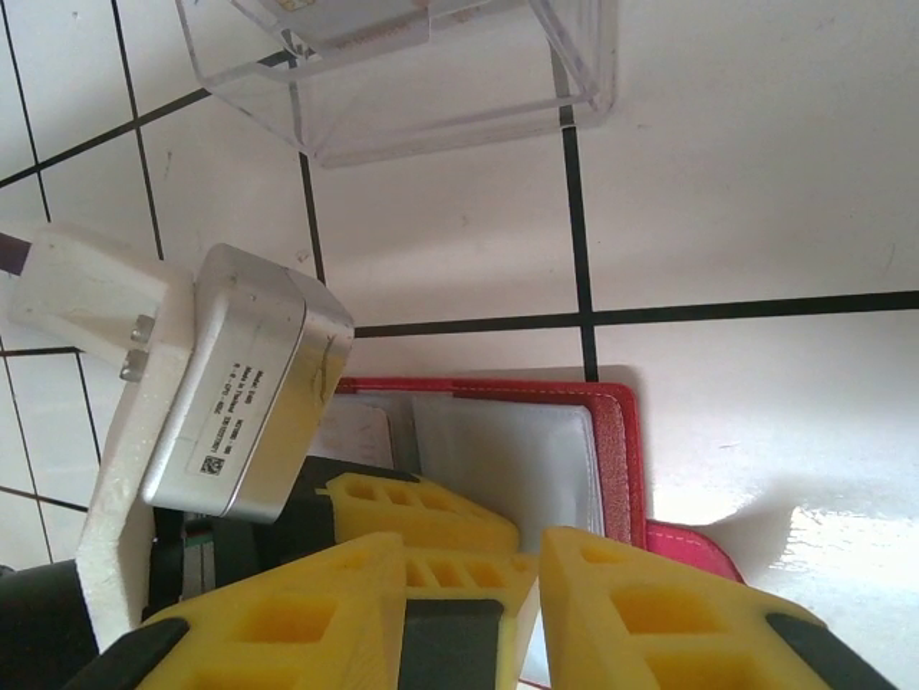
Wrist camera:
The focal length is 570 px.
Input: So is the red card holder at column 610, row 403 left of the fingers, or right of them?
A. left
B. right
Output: B. right
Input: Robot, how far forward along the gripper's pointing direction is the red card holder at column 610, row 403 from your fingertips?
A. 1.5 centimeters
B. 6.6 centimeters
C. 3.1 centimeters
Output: B. 6.6 centimeters
